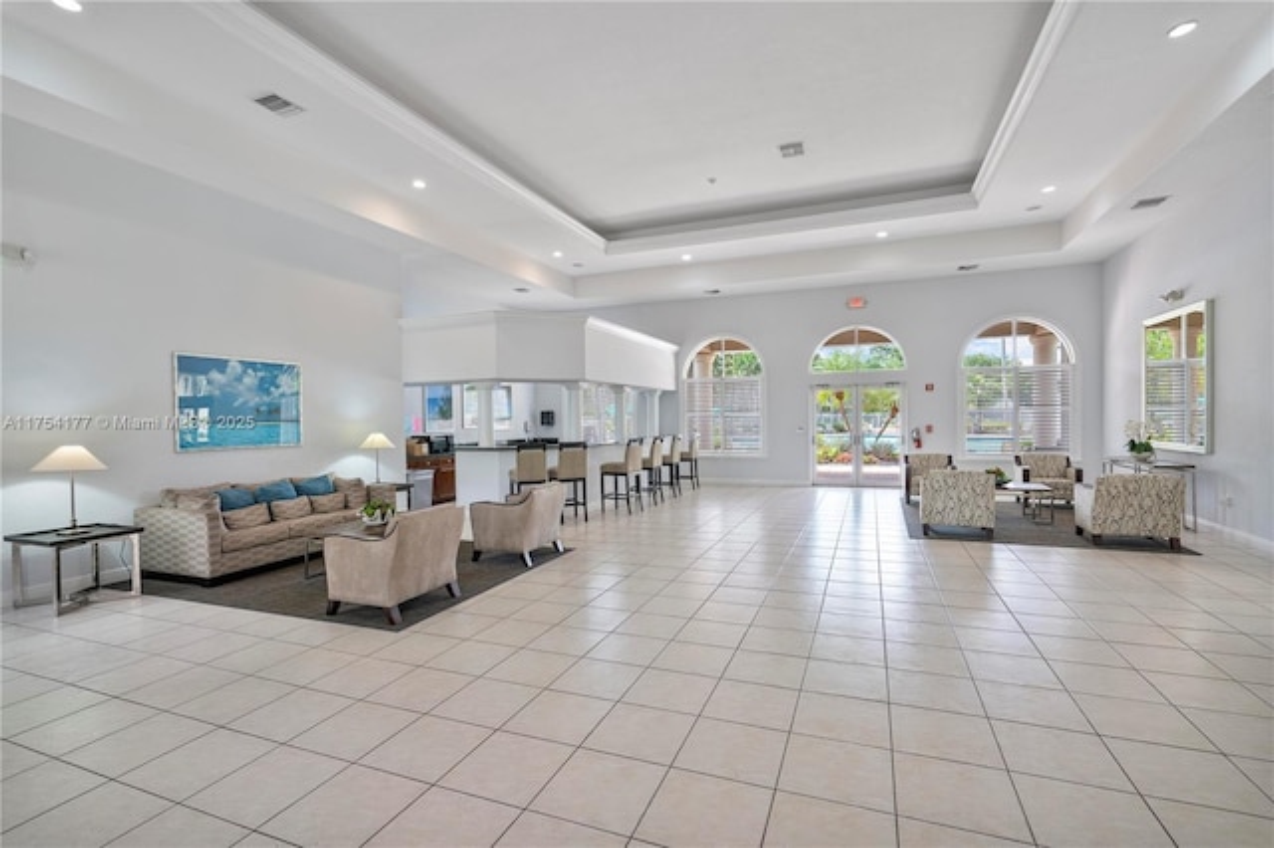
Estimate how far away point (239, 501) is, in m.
6.016
